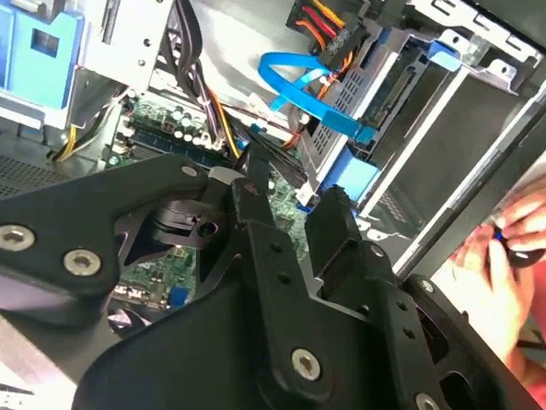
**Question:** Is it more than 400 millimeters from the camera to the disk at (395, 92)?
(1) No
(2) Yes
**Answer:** (1)

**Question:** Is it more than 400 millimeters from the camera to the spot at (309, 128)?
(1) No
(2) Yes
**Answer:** (1)

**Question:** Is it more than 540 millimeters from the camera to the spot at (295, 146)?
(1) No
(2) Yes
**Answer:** (1)

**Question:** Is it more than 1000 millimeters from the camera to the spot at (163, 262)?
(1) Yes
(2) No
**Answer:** (2)

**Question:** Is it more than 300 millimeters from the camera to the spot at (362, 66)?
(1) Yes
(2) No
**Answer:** (2)

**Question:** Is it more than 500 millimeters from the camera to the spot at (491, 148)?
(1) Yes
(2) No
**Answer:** (2)

